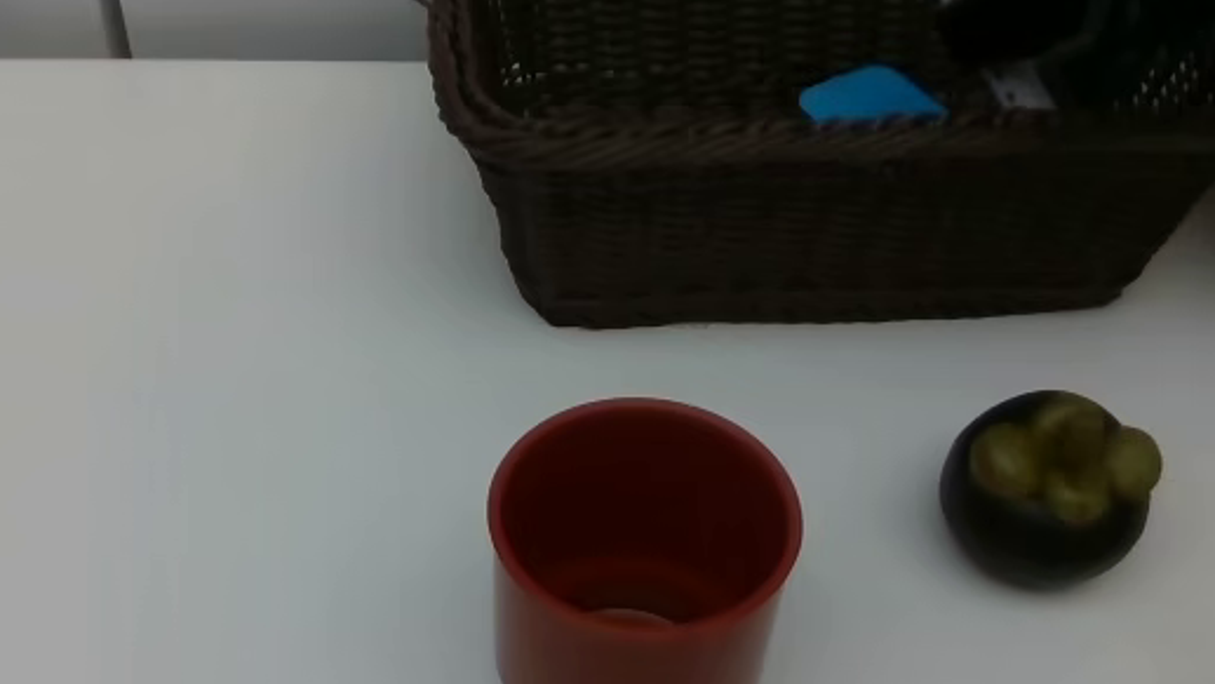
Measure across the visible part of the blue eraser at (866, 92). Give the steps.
True span ≈ 4.7 cm
Edges: (802, 95), (922, 90)
Span in the image = √((922 - 802)² + (95 - 90)²) = 120 px
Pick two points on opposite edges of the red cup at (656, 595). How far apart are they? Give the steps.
True span ≈ 7.0 cm
Edges: (497, 595), (776, 595)
Span in the image = 776 - 497 = 279 px
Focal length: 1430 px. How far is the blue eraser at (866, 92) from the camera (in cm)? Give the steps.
Distance from the camera = focal length · true span / span in the image = 1430 · 4.7 / 120 = 56.0 cm
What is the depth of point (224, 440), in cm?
49.0
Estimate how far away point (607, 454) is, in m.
0.40
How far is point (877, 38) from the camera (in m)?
0.61
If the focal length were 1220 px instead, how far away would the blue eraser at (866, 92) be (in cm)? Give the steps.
Distance from the camera = focal length · true span / span in the image = 1220 · 4.7 / 120 = 47.8 cm
